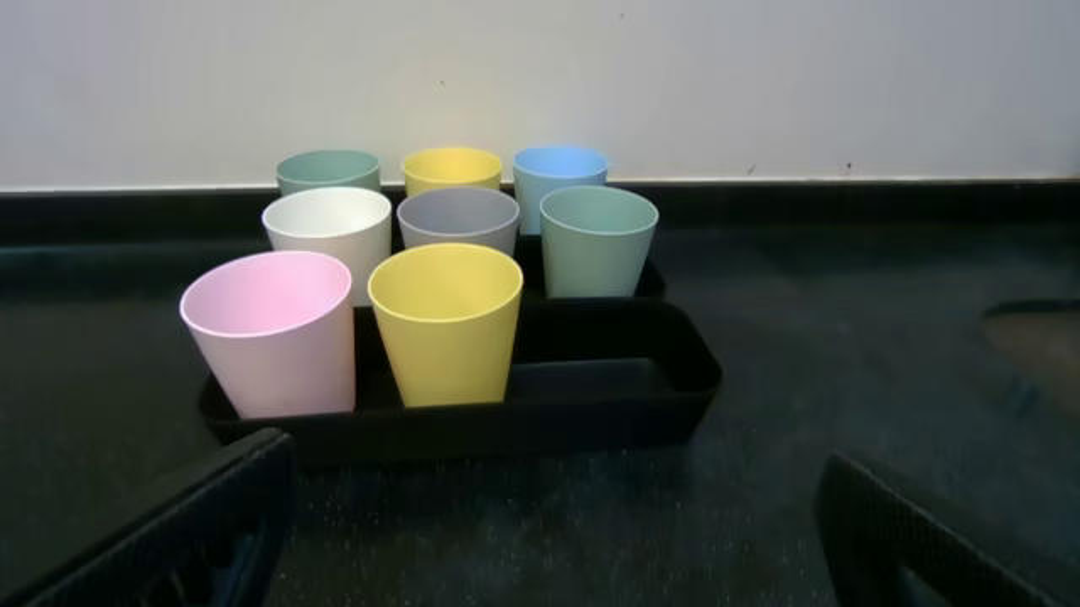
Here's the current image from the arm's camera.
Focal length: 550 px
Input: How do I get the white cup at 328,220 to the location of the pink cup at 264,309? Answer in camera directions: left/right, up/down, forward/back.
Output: Left 0.5 cm, then down 5.8 cm, then back 7.6 cm
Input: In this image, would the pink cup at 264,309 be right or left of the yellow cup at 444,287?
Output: Left
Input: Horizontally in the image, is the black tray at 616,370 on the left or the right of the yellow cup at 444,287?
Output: Right
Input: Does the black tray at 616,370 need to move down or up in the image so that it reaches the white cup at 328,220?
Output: Up
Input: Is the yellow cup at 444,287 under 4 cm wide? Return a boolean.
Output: False
